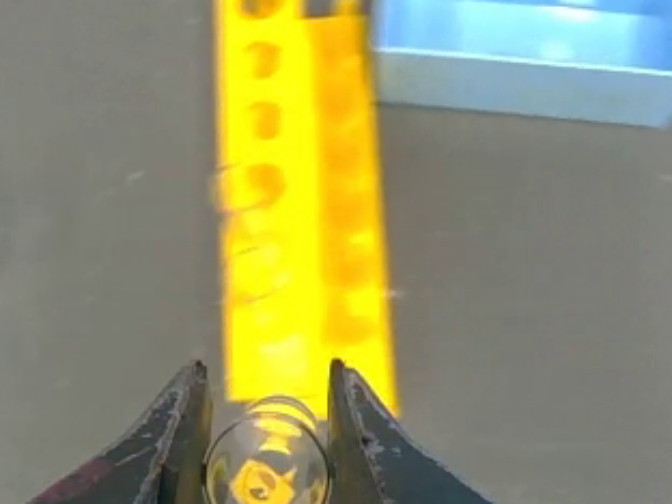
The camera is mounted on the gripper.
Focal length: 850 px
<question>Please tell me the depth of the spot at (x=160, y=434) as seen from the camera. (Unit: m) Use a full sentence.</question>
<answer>Measured from the camera, the spot at (x=160, y=434) is 0.106 meters away.</answer>
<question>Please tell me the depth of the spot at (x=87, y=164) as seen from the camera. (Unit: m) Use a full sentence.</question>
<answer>Measured from the camera, the spot at (x=87, y=164) is 0.493 meters away.</answer>
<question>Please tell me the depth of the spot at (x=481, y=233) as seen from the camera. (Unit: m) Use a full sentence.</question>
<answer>Measured from the camera, the spot at (x=481, y=233) is 0.479 meters away.</answer>
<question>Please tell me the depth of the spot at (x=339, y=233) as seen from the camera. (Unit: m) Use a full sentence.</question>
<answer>Measured from the camera, the spot at (x=339, y=233) is 0.460 meters away.</answer>
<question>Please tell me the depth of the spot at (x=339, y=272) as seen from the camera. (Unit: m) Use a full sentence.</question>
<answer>Measured from the camera, the spot at (x=339, y=272) is 0.453 meters away.</answer>
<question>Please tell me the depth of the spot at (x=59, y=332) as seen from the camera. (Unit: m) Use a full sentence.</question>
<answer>Measured from the camera, the spot at (x=59, y=332) is 0.466 meters away.</answer>
